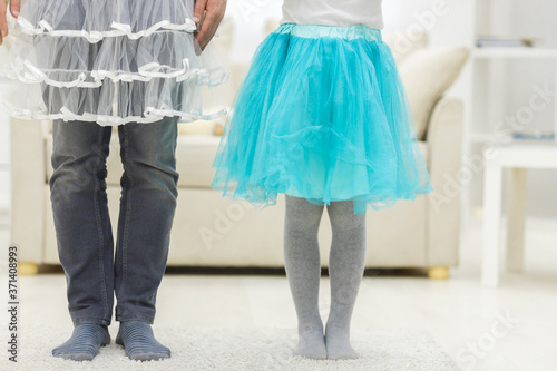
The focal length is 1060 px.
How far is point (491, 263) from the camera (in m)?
4.092
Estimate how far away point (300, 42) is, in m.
2.865
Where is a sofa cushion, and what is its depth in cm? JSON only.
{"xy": [430, 79], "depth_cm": 421.2}
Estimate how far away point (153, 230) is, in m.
2.905
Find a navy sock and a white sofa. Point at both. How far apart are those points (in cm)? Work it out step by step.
Navy sock: at (84, 342), depth: about 282.2 cm
White sofa: at (238, 221), depth: about 417.4 cm
Offset across the image: about 45.5 cm
Depth offset = 417.4 - 282.2 = 135.2 cm
Straight-line distance = sqrt(offset across the image^2 + depth offset^2) = sqrt(45.5^2 + 135.2^2) = 142.7 cm
